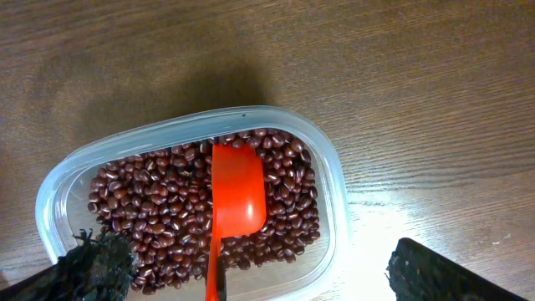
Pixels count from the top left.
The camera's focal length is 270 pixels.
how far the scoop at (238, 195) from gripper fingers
roughly 5.6 centimeters
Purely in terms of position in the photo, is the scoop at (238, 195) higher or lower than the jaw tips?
higher
